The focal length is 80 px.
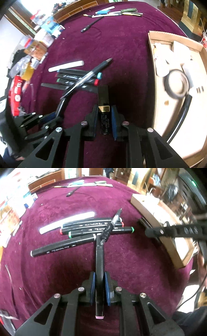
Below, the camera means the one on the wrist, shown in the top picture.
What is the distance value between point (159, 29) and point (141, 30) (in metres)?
0.078

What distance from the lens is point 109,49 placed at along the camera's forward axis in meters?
0.209

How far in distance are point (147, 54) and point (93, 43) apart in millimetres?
164

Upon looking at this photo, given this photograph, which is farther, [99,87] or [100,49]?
[100,49]

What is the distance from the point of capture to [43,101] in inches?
8.78

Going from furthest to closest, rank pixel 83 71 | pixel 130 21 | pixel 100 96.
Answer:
1. pixel 130 21
2. pixel 83 71
3. pixel 100 96

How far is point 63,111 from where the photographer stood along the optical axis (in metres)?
0.185

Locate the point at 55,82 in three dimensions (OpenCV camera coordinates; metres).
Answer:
(-0.150, -0.007, 0.230)

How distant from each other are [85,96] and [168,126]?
0.187 metres

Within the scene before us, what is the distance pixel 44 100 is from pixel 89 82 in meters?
0.185

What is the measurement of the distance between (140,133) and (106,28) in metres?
0.317

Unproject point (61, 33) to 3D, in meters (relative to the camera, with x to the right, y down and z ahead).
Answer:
(-0.237, -0.295, 0.363)

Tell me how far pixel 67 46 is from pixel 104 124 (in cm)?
30.8

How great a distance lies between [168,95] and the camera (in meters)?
0.122

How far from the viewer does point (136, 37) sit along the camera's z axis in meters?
0.199

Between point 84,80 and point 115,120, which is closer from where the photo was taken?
point 115,120

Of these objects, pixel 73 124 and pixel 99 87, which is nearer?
pixel 99 87

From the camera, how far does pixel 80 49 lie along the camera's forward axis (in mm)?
244

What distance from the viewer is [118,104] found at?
0.153 m

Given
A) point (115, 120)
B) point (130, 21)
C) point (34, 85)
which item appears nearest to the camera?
point (115, 120)

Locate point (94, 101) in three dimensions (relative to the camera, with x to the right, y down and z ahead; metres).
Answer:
(-0.019, 0.037, 0.171)

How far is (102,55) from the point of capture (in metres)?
0.207

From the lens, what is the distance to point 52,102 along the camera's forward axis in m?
0.207
